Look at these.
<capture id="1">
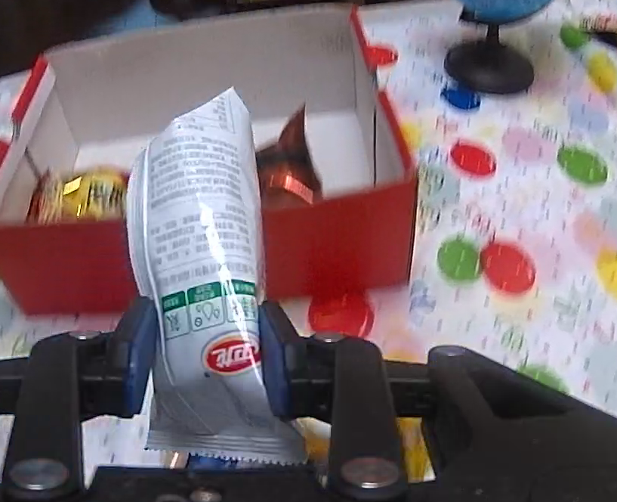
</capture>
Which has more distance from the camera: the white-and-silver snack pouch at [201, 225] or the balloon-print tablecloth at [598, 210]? It's the balloon-print tablecloth.
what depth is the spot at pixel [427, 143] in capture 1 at Somewhere near 47.9 cm.
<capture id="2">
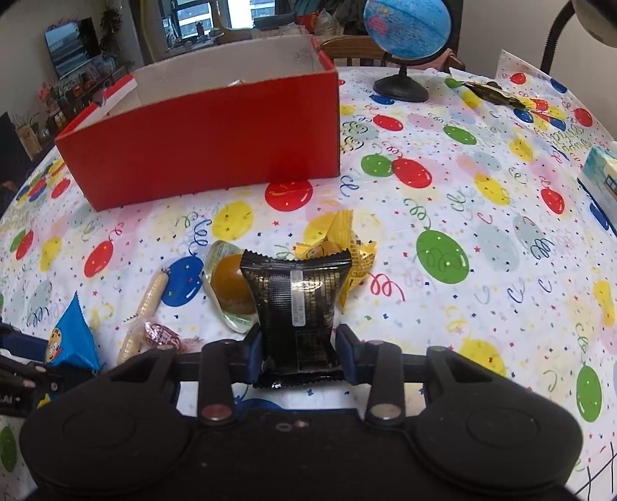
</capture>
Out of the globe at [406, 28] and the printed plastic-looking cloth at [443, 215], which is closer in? the printed plastic-looking cloth
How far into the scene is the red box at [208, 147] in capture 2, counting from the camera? Close to 22.3 cm.
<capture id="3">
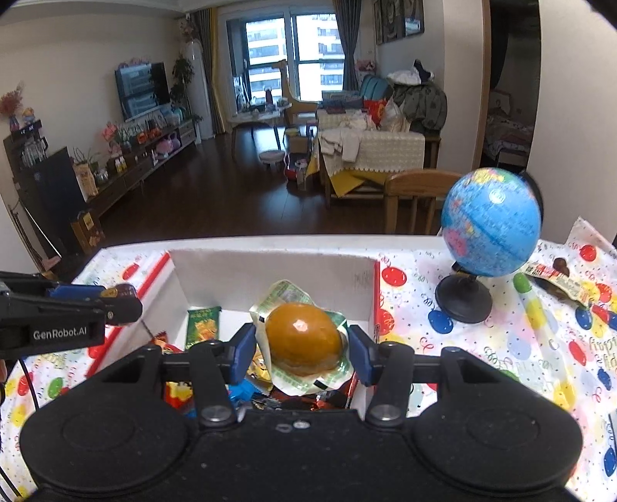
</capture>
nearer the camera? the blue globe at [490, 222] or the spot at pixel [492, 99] The blue globe at [490, 222] is nearer.
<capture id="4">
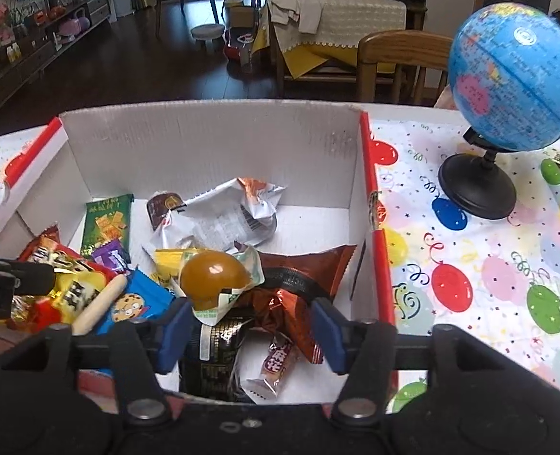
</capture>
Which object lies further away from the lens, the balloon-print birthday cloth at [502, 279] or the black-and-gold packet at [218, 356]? The balloon-print birthday cloth is more distant.
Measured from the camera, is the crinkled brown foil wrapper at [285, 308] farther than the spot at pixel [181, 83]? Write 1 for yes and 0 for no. 0
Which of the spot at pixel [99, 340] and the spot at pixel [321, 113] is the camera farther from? The spot at pixel [321, 113] is further away.
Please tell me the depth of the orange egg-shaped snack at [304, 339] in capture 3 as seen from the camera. Depth: 12.8 cm.
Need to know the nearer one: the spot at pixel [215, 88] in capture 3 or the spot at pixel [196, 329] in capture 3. Pretty sure it's the spot at pixel [196, 329] in capture 3.
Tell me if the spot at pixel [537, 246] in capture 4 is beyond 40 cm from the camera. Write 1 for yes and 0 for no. 0
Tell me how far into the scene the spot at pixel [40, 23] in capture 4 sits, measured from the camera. 227.5 cm or so.
